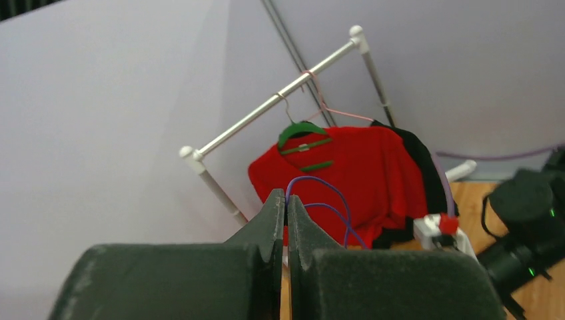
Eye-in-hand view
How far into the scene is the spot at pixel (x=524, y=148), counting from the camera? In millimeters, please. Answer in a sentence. The z-distance from the camera to the spot at pixel (x=524, y=148) is 793 millimeters.
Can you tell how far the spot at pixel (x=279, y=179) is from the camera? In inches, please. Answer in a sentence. Along the camera's viewing axis, the spot at pixel (x=279, y=179) is 30.8 inches out.
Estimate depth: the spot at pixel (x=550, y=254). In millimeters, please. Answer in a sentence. From the viewpoint of this photo, the spot at pixel (x=550, y=254) is 320 millimeters away.
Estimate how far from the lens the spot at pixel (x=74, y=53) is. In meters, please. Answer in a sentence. The spot at pixel (x=74, y=53) lies at roughly 0.605 meters from the camera.
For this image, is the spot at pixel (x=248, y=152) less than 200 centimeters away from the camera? Yes
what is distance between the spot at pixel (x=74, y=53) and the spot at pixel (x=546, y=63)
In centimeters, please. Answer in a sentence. The Euclidean distance from the spot at pixel (x=74, y=53) to the spot at pixel (x=546, y=63) measures 104.5 centimeters.
